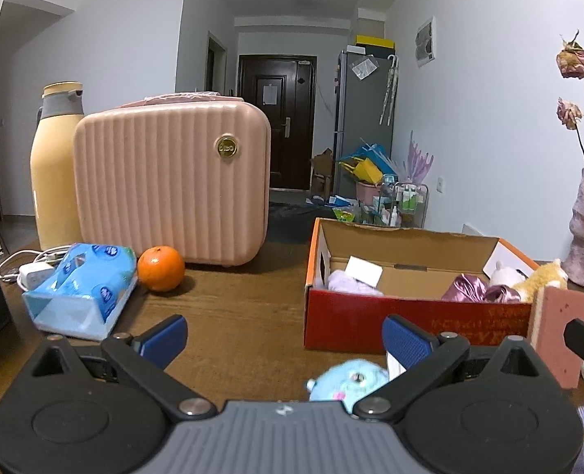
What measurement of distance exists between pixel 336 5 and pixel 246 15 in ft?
4.445

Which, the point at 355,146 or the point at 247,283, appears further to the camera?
the point at 355,146

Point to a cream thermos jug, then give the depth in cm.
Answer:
(52, 165), 39.1 cm

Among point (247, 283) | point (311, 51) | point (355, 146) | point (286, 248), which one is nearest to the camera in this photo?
point (247, 283)

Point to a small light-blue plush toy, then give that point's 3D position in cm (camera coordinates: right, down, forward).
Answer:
(347, 380), at (4.1, 10.4, 20.2)

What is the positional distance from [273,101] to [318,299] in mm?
4616

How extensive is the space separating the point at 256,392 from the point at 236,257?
0.224 meters

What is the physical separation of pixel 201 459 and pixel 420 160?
7.640 feet

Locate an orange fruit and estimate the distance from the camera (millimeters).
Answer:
(161, 268), 354 millimeters

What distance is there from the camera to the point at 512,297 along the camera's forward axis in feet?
0.858

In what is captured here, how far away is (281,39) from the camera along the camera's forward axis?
155.87 inches

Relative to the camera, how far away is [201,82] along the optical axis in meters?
2.915

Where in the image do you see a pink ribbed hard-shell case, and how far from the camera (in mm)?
[169, 186], 391 mm

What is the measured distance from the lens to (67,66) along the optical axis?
6.959 feet

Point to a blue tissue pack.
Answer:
(83, 288)

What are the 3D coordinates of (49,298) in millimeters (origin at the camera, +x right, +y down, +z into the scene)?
(-247, 61, 237)

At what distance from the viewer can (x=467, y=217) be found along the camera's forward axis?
1.397 m

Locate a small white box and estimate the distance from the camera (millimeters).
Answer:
(363,271), 326 millimeters

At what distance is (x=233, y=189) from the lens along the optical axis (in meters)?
0.393

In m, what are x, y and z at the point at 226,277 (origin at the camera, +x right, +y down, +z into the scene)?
(-0.092, 0.058, 0.423)

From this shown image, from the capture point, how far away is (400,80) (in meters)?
2.477

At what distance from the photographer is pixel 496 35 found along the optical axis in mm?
942

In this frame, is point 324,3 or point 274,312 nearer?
point 274,312
